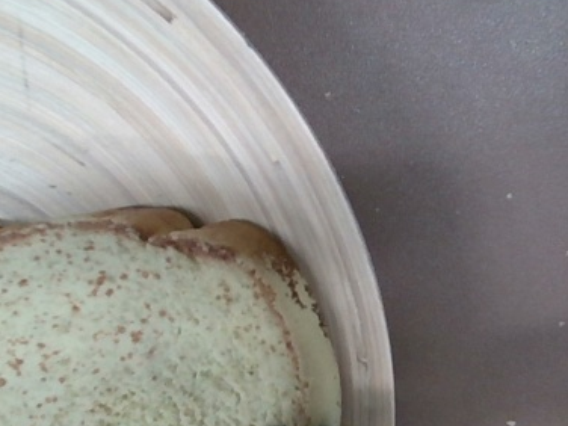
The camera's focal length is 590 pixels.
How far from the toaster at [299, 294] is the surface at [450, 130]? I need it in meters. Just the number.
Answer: Not found
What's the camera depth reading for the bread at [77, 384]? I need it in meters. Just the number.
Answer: 0.164
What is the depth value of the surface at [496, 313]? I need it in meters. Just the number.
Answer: 0.184
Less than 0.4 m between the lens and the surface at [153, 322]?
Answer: Yes
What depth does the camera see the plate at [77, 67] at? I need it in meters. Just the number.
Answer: 0.165
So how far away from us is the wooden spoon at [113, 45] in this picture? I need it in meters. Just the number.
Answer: No wooden spoon in this image
